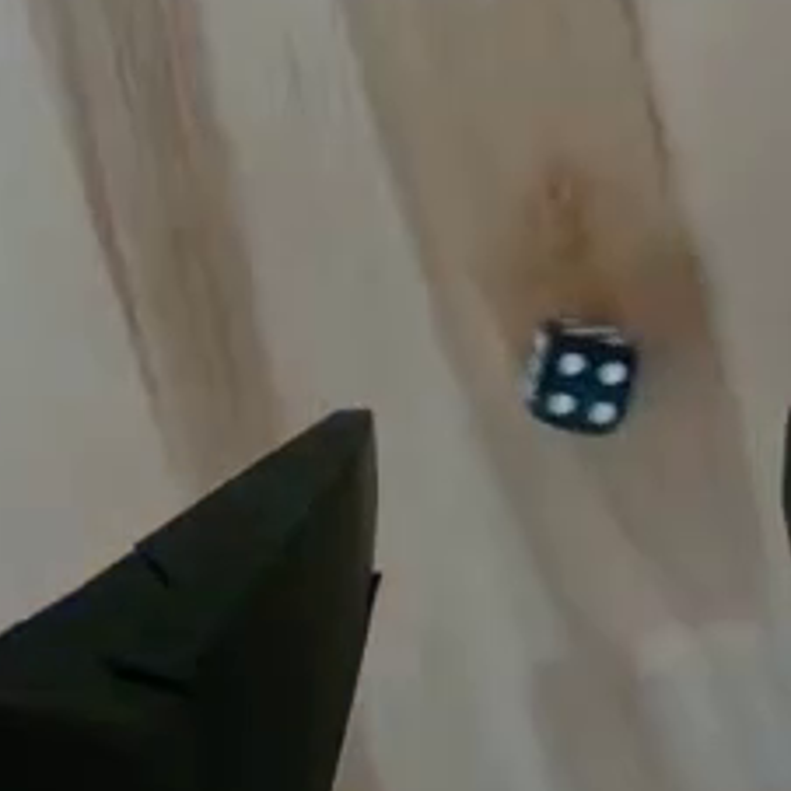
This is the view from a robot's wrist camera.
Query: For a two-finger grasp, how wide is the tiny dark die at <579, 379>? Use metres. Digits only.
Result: 0.015
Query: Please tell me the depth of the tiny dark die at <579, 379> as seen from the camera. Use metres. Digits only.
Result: 0.160
